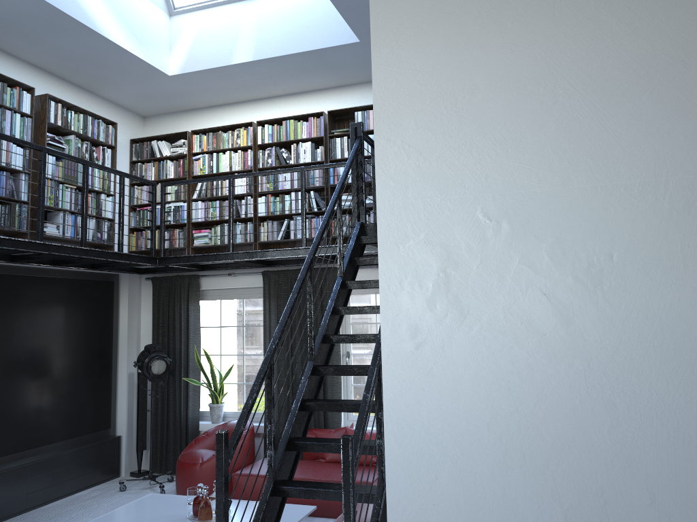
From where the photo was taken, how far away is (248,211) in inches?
278

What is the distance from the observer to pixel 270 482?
2927 millimetres

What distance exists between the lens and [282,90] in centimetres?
723

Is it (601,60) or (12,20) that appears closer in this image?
(601,60)

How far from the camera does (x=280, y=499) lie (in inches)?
119

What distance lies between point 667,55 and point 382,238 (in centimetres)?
98

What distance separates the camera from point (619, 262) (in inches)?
67.2

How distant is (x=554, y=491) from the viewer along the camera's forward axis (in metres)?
1.69

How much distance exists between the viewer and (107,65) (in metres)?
6.38

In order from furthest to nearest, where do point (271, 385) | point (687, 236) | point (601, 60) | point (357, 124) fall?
point (357, 124) > point (271, 385) > point (601, 60) > point (687, 236)

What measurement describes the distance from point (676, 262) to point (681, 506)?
65 cm

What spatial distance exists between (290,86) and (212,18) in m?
1.14

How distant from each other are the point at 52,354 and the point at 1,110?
8.46 ft

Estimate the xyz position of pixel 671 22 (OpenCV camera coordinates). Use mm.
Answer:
(929, -617, 1735)

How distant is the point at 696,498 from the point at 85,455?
21.7 ft

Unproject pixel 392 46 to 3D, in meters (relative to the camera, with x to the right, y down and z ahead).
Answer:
(0.15, -0.63, 2.01)

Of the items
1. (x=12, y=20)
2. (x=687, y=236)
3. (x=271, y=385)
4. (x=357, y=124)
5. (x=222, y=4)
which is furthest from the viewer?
(x=222, y=4)

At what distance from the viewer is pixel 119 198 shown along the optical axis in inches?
241

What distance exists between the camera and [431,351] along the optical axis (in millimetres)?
1850

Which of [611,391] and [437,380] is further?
[437,380]

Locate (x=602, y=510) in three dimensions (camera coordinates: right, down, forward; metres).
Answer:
(0.70, 0.75, 1.65)

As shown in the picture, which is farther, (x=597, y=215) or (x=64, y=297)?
(x=64, y=297)

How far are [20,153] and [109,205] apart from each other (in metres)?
1.26
